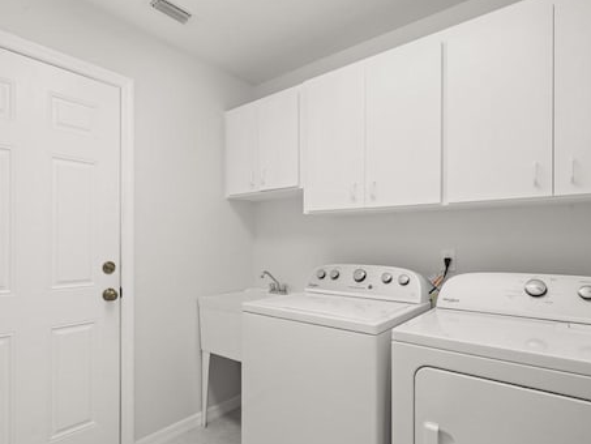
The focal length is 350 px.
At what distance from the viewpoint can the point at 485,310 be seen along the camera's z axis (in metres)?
1.51

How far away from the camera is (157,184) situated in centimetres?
211

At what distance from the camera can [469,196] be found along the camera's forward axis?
1538 millimetres

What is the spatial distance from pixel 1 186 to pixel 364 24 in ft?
6.67

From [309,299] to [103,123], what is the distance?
1.44 meters

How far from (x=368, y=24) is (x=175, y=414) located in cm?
263

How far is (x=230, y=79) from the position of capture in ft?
8.71

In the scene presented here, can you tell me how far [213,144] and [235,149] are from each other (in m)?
0.16

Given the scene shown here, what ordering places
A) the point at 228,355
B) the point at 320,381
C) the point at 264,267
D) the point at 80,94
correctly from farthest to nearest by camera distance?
the point at 264,267 > the point at 228,355 > the point at 80,94 > the point at 320,381

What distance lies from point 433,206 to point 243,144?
1339 mm

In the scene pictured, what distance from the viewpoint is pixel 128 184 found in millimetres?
1944

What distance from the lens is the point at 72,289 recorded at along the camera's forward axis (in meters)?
1.70

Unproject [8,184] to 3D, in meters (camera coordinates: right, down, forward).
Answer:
(-1.26, -0.16, 1.51)

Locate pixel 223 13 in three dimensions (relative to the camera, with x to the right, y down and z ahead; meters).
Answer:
(-0.40, -1.13, 1.98)

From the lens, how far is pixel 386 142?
175cm

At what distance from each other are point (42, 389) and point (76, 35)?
5.73ft

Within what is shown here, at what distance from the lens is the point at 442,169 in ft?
5.27

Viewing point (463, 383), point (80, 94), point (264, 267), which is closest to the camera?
point (463, 383)

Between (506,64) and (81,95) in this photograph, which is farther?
(81,95)

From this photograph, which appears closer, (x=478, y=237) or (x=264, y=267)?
(x=478, y=237)

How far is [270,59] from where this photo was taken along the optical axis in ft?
8.17

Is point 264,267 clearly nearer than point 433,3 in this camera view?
No

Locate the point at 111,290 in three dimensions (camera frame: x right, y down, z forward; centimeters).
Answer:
(-99, 37, 184)
